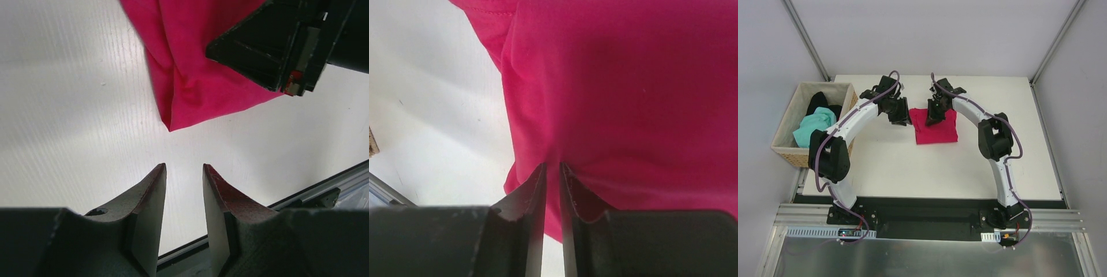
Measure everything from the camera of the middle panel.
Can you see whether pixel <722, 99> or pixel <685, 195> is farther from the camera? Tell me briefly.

My answer is pixel <685, 195>.

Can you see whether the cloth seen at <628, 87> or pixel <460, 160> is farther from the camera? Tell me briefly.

My answer is pixel <460, 160>.

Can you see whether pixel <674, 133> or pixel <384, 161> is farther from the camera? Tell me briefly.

My answer is pixel <384, 161>.

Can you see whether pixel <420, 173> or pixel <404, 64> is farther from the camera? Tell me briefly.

My answer is pixel <420, 173>.

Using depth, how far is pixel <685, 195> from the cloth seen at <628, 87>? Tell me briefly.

roughly 6.9 cm

